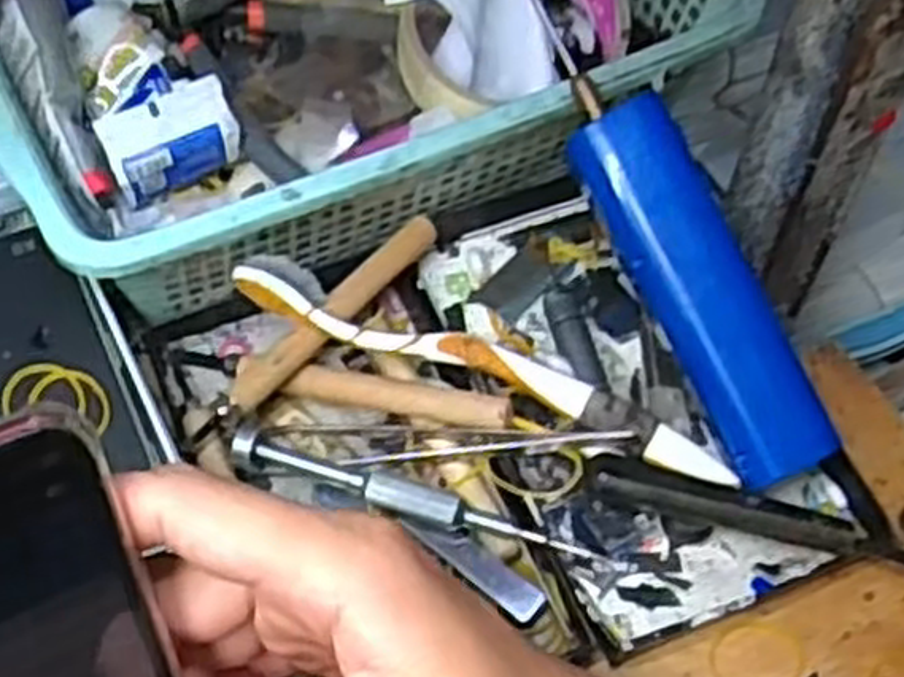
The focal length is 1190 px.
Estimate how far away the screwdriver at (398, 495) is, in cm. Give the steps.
Edges: (227, 441), (610, 567)
Physical span across the view: about 13.3 cm
Span in pixels = sqrt((610 - 227)^2 + (567 - 441)^2) = 403 px
Depth = focal length * physical span / span in pixels = 1190 * 13.3 / 403 = 39.3 cm
